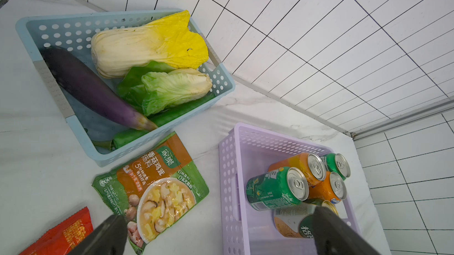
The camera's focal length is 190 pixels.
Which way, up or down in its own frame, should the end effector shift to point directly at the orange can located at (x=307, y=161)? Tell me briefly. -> Shift down.
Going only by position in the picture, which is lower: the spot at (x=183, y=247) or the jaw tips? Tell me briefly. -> The spot at (x=183, y=247) is lower in the picture.
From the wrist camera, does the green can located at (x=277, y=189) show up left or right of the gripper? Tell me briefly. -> Should be right.
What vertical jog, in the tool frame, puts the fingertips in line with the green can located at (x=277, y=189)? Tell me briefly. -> Shift 6.8 inches down.
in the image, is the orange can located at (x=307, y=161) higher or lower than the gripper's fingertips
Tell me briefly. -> In the image, the orange can located at (x=307, y=161) appears higher than the gripper's fingertips.
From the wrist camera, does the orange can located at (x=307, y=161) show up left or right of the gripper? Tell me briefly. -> Should be right.
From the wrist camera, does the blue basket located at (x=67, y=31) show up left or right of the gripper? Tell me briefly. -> Should be left.
